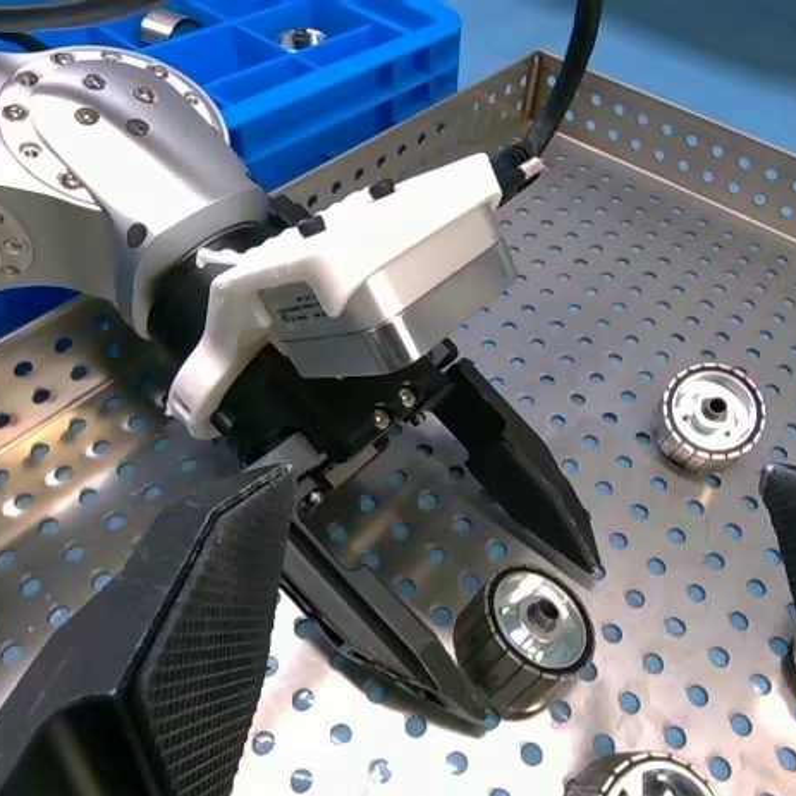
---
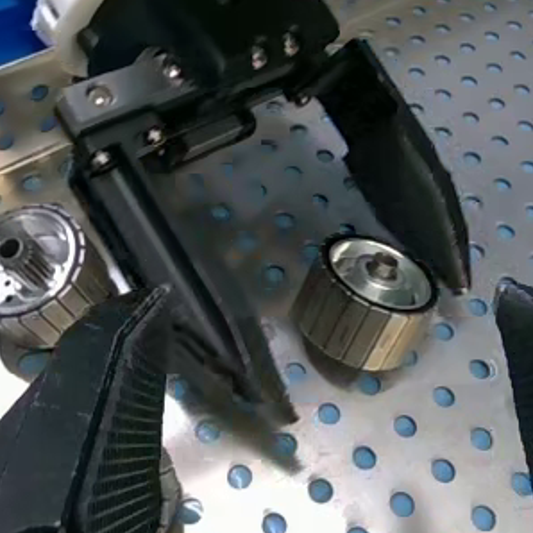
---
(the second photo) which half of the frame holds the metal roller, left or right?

right

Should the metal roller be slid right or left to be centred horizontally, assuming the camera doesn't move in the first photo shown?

left

